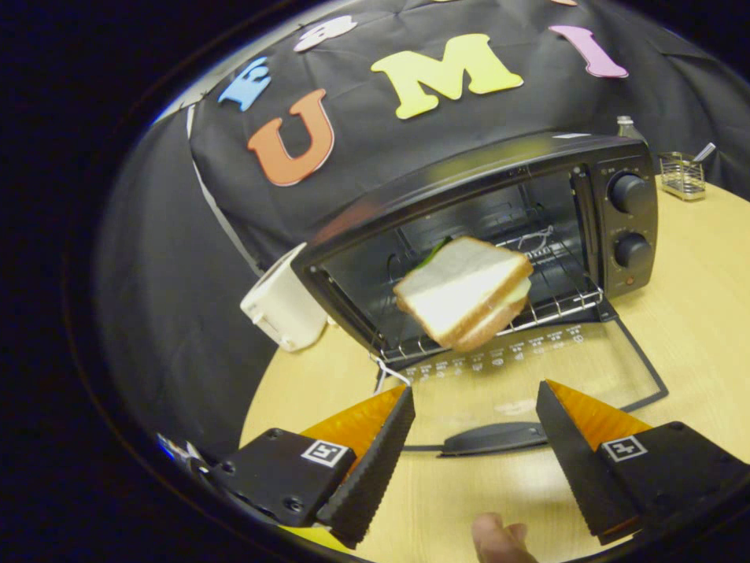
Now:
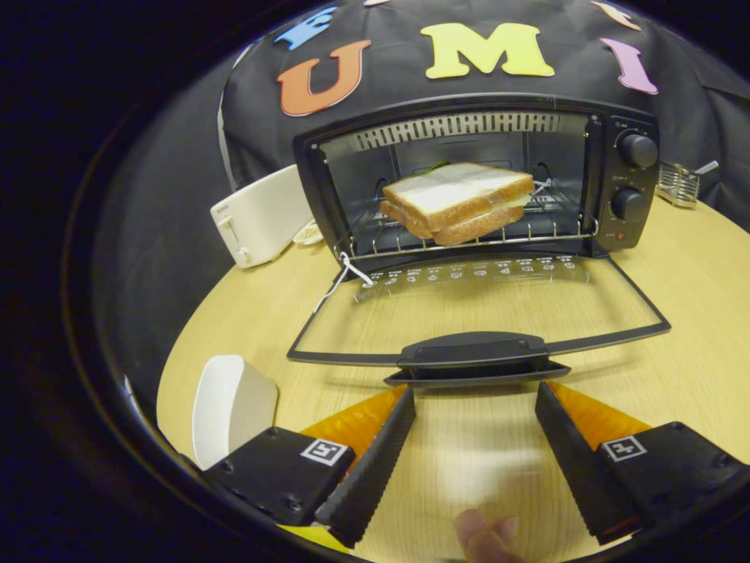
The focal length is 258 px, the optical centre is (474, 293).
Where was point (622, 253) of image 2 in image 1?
[637, 291]
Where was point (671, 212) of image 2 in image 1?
[683, 210]
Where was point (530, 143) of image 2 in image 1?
[521, 185]
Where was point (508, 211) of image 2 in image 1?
[509, 307]
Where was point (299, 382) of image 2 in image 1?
hidden
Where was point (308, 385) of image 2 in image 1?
hidden
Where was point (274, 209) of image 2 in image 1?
[300, 298]
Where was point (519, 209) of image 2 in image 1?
[520, 301]
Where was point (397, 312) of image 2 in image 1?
[439, 394]
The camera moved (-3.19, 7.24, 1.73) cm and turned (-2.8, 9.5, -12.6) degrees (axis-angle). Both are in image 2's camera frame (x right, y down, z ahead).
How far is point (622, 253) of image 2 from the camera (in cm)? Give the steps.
Match in image 1: (637, 291)
Lens distortion: too large to triangulate
Depth: about 26.1 cm
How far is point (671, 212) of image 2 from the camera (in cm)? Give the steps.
Match in image 1: (683, 210)
Lens distortion: too large to triangulate
Depth: about 34.7 cm
